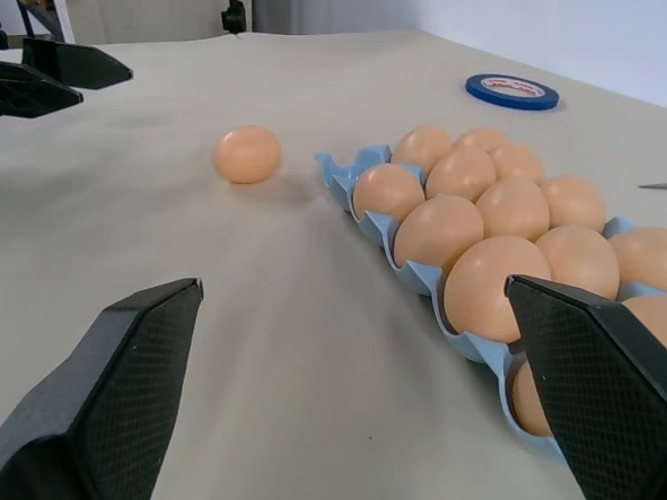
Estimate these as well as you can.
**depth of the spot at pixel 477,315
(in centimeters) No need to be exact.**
19

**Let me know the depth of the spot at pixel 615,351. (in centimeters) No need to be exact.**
7

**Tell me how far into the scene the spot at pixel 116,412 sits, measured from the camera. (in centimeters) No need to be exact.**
6

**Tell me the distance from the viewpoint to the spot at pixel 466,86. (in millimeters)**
593

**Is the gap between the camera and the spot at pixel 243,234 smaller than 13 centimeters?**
No.

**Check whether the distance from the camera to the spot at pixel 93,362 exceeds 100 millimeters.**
No.

